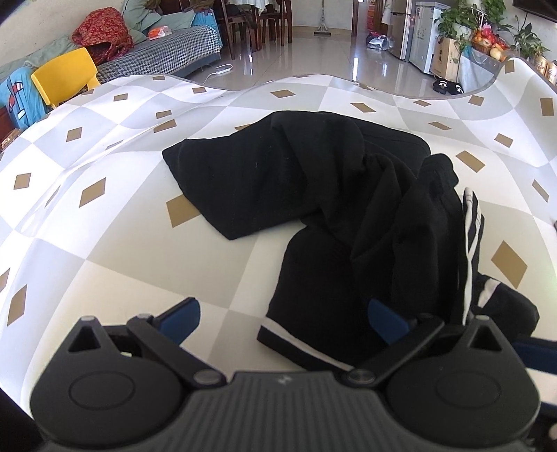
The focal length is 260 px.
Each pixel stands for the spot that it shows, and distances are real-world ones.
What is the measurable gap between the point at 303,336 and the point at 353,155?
0.420 feet

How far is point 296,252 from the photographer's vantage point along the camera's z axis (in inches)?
7.72

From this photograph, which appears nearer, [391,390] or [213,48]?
[391,390]

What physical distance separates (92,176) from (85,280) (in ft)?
0.674

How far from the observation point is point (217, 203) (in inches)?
9.43

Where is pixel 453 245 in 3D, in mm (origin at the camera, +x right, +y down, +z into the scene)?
(89, 3, 116)

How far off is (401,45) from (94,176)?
301.2 centimetres

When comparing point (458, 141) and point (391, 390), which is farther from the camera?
point (458, 141)

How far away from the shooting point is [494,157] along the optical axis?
12.65 inches

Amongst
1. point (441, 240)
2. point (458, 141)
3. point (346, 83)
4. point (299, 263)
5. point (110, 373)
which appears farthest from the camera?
point (346, 83)

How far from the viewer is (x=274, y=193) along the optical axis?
0.749ft

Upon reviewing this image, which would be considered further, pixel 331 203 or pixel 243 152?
pixel 243 152

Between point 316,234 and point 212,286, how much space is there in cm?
9.1

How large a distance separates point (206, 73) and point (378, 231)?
1.920 meters

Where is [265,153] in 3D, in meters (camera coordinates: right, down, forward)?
(-0.018, -0.080, 0.231)

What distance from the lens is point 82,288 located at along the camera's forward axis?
19.2cm

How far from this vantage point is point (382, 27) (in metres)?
2.452

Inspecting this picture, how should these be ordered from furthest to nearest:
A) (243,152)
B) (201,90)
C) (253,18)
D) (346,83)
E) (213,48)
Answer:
(253,18)
(213,48)
(201,90)
(346,83)
(243,152)

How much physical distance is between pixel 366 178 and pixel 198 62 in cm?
189.6

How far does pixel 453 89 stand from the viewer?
134.2 cm

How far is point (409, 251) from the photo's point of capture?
0.119 m

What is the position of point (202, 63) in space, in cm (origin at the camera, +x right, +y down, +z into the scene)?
(-60.2, -129.6, 151.5)

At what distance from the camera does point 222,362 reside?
157mm
